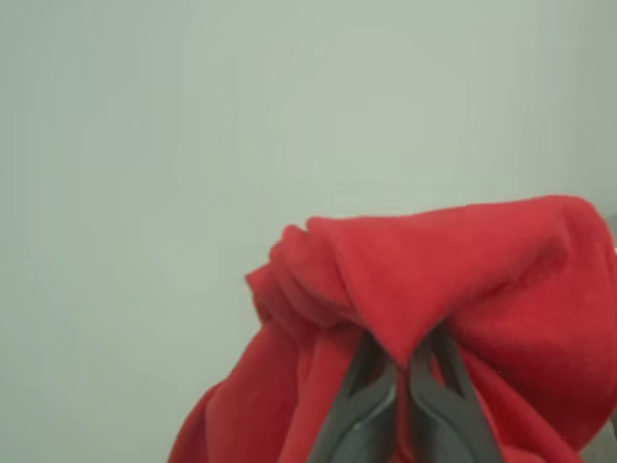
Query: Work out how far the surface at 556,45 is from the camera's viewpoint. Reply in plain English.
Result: It's 76.1 cm away.
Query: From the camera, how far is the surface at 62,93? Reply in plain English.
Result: Around 46.1 cm.
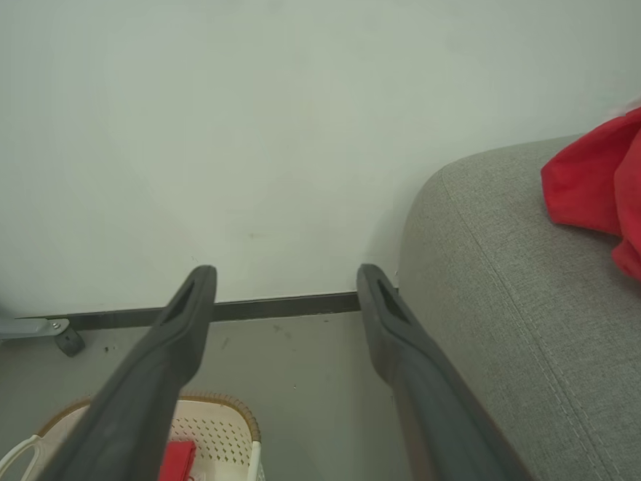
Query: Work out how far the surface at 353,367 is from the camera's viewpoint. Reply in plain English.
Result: It's 61.2 cm away.
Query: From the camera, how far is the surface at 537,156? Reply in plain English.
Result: Around 39.5 cm.
